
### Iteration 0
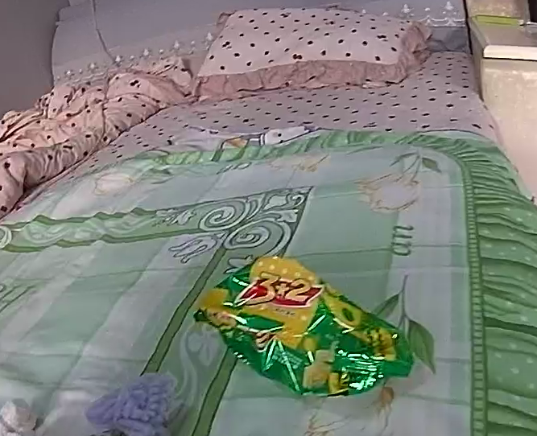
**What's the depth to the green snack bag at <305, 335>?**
38.8 centimetres

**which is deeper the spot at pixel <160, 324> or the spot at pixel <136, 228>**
the spot at pixel <136, 228>

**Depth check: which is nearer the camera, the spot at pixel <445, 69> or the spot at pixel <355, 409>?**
the spot at pixel <355, 409>


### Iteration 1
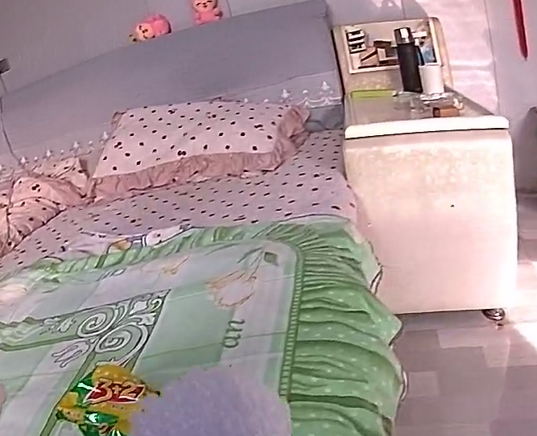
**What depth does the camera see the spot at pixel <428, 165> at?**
127.0 centimetres

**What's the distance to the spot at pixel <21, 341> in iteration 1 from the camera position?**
78.9 centimetres

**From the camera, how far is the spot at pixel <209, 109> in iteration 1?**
194.5 centimetres

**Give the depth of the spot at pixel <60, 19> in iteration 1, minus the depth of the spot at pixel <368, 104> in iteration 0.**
110.6 centimetres

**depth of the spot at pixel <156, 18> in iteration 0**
219.1 centimetres

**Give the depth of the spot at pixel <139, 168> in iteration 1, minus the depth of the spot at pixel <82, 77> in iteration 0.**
-56.1 centimetres

